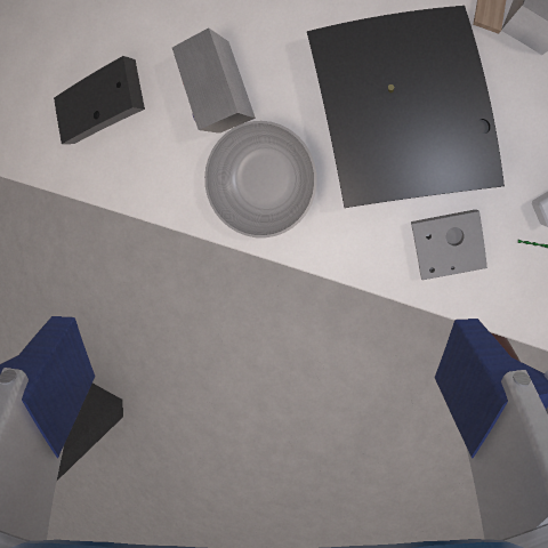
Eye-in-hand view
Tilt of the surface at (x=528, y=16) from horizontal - 89°
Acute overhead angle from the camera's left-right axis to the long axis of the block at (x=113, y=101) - 14°
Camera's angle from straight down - 23°
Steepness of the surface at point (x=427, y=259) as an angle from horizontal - 0°
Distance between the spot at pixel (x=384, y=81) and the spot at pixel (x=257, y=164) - 173 mm
